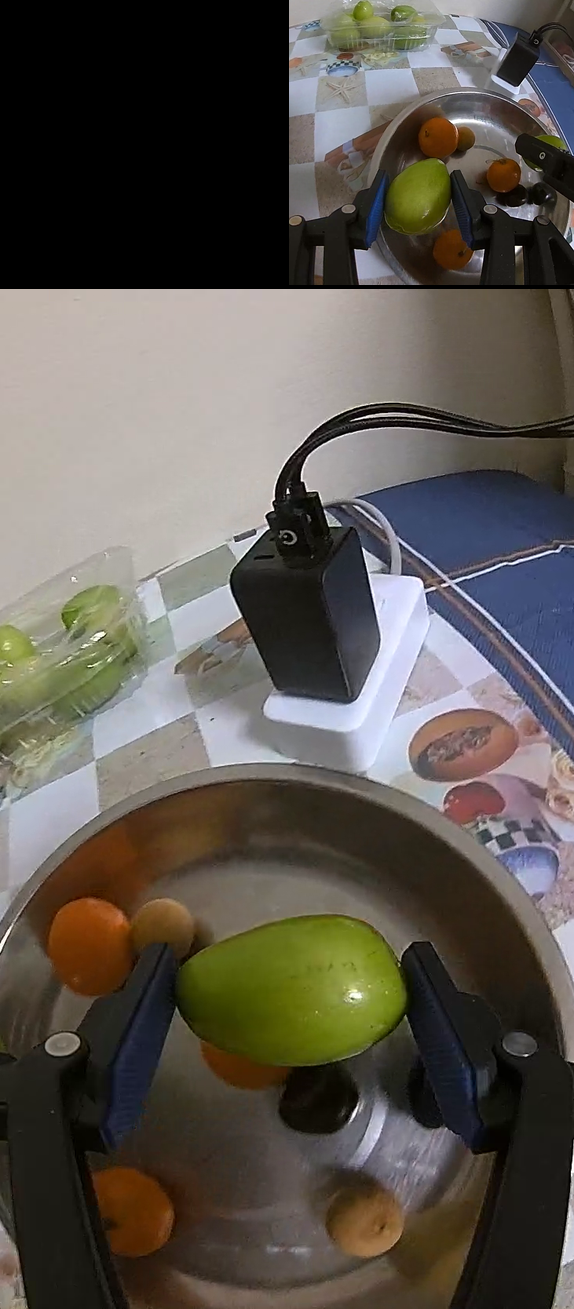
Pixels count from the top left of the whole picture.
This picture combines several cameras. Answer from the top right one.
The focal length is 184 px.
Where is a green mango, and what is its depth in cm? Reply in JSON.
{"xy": [418, 197], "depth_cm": 9.4}
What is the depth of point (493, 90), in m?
0.244
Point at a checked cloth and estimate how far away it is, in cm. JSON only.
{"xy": [294, 107], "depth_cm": 19.3}
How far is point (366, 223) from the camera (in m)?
0.071
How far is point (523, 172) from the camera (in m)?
0.197
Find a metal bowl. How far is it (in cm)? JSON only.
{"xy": [476, 103], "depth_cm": 21.2}
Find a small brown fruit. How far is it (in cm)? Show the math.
Position in the image: (466, 138)
Edges: (465, 151), (466, 127)
Size in pixels = √((466 - 465)² + (151 - 127)²) = 24 px
Physical size ≈ 2.6 cm
Depth = focal length × physical size / size in pixels = 184 × 2.6 / 24 = 19.9 cm
